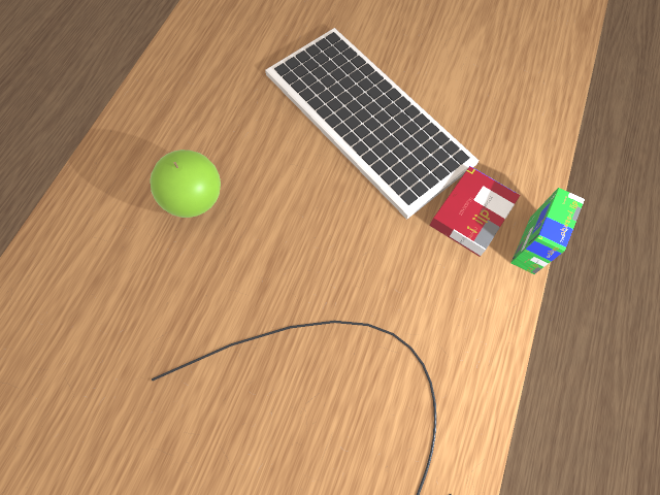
Q1. Is the surface at x=573, y=451 more than 2 m from where the picture was taken?
A1. No

Q2. Calculate the distance from the box seen at x=548, y=231 to the keyboard seen at x=372, y=122. I need it in m.
A2. Just about 0.269 m.

Q3. Of the keyboard seen at x=372, y=122 and the box seen at x=548, y=231, which is a longer way from the camera?
A3. It would be the keyboard.

Q4. In three-dimensional space, how far apart are the surface at x=510, y=485 and the surface at x=153, y=275, in m?
A4. It comes to 1.083 m.

Q5. What's the length of the vector from the surface at x=573, y=451 to the surface at x=146, y=160, in m?
A5. It's about 1.248 m.

Q6. Quick one: depth of the surface at x=510, y=485, in m?
A6. It's about 1.206 m away.

Q7. From the camera, how far is the surface at x=153, y=275, in m?
A7. Roughly 0.578 m from the viewpoint.

